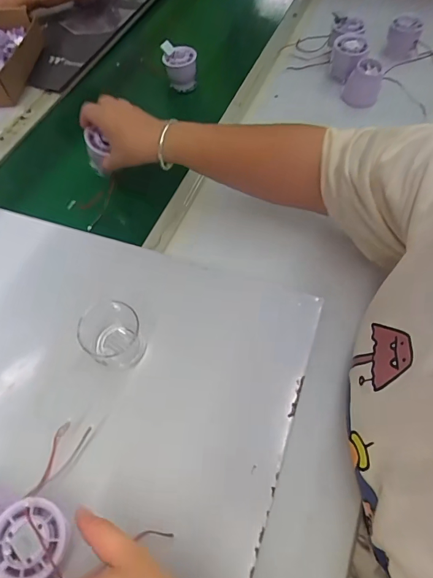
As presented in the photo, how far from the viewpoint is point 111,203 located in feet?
2.02

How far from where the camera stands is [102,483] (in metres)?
0.36

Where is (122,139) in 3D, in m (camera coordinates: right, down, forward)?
(-0.112, -0.178, 0.463)

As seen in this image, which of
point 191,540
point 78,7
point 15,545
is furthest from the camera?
point 78,7

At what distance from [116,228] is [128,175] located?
0.10m

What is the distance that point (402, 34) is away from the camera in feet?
2.19

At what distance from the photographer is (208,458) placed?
1.261 ft

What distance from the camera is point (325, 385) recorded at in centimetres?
38.9

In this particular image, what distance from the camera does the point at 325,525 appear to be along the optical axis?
1.137 ft

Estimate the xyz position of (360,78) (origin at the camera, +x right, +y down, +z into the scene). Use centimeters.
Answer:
(22.8, -33.2, 61.3)

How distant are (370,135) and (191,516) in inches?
15.90

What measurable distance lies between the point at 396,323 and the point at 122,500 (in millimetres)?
294

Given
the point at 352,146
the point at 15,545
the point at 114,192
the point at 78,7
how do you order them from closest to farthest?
the point at 15,545
the point at 352,146
the point at 114,192
the point at 78,7

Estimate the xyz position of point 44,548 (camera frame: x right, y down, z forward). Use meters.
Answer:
(-0.130, 0.197, 0.295)

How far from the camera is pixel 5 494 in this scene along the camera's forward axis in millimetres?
345

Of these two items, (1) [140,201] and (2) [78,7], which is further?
(2) [78,7]

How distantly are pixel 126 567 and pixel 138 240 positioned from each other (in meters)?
0.51

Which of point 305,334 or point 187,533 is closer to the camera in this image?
point 187,533

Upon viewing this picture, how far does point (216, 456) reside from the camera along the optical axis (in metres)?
0.39

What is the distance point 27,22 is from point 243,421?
31.92 inches

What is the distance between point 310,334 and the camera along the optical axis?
412mm

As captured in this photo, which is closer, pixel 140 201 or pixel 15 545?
pixel 15 545

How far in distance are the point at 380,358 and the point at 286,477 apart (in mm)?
140
